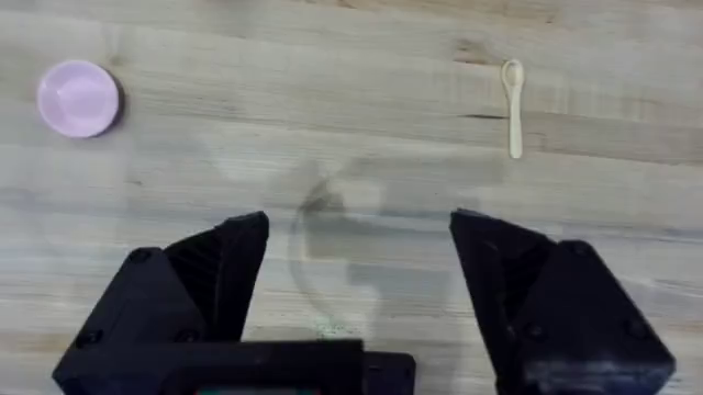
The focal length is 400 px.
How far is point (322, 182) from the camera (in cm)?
44.3
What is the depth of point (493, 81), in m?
0.453
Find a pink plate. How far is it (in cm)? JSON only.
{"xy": [76, 99], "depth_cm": 41.5}
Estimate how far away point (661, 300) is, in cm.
47.9
